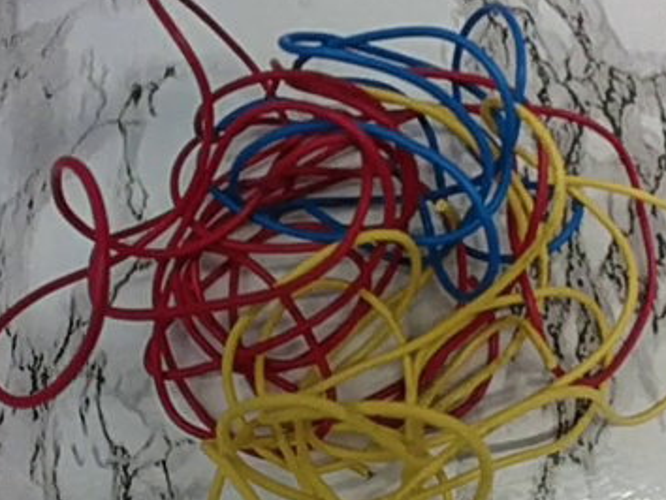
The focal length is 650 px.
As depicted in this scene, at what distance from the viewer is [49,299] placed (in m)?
0.14

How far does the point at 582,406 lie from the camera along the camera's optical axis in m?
0.13

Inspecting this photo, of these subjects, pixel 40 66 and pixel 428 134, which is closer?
pixel 428 134

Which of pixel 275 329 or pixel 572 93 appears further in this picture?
pixel 572 93

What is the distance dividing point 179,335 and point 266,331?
0.070 feet

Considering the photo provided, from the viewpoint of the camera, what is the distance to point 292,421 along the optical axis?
0.379 ft

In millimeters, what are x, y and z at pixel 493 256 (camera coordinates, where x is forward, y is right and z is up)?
(114, 29, -1)

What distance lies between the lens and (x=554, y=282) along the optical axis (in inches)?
5.38

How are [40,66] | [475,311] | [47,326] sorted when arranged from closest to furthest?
[475,311], [47,326], [40,66]

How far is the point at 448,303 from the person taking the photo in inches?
5.26

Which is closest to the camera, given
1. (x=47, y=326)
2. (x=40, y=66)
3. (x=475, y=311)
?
(x=475, y=311)

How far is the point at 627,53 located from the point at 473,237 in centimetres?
7.5

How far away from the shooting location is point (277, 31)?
16.5 centimetres

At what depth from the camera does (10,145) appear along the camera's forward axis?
157mm

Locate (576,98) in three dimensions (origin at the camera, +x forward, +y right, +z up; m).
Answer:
(0.153, 0.061, 0.038)

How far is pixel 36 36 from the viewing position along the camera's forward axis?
0.17 m

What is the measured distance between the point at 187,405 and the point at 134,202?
0.05 m

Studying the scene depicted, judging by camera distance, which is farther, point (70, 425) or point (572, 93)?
point (572, 93)

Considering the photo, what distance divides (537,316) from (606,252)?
28 mm

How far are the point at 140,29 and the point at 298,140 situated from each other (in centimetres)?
6.8

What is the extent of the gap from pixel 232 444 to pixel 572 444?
0.227 feet

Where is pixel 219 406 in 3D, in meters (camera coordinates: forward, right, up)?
(0.129, -0.023, -0.032)

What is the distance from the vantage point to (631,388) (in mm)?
128
